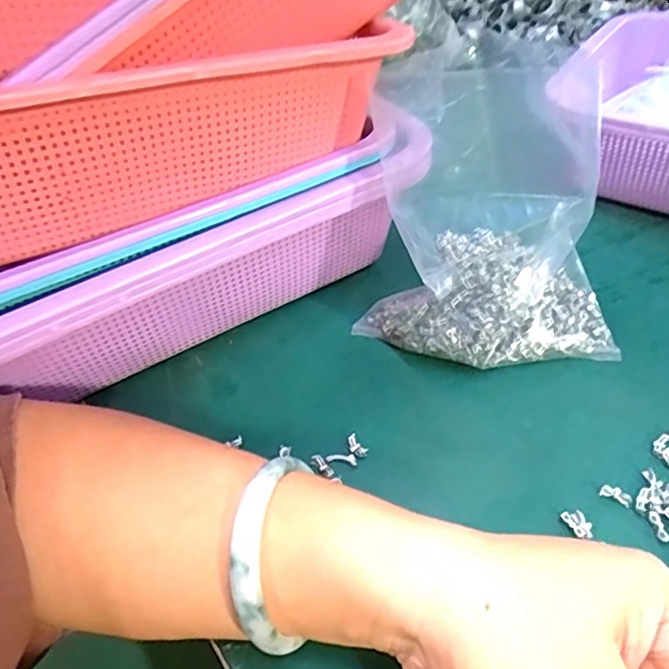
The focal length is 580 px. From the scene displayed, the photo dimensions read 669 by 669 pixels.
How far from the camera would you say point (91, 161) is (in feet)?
0.946

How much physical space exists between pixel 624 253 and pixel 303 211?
230mm

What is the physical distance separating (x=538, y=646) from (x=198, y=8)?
0.317 m

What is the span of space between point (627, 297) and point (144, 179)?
293mm

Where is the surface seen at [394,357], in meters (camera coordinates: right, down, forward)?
(0.035, 0.013, 0.338)

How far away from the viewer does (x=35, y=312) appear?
25.4 cm

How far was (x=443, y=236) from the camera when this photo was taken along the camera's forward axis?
34.1cm

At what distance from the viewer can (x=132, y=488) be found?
21.8 centimetres

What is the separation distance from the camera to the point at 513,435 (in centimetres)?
29.7

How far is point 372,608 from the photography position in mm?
180

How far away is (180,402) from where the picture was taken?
0.327m

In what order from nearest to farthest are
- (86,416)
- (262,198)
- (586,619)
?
(586,619), (86,416), (262,198)

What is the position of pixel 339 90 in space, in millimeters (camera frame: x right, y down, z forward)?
(2, -120, 284)

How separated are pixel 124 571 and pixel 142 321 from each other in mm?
129

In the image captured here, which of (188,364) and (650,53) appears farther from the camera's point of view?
(650,53)

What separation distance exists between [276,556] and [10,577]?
0.320 ft

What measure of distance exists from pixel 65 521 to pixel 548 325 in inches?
10.18

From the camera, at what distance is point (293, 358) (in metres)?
0.344

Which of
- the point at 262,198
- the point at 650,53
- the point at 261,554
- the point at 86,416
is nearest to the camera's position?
the point at 261,554

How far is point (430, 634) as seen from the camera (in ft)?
0.552

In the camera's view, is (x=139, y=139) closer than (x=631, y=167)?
Yes

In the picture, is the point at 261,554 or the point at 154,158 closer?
the point at 261,554

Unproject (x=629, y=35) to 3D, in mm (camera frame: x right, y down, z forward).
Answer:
(236, -239, 463)
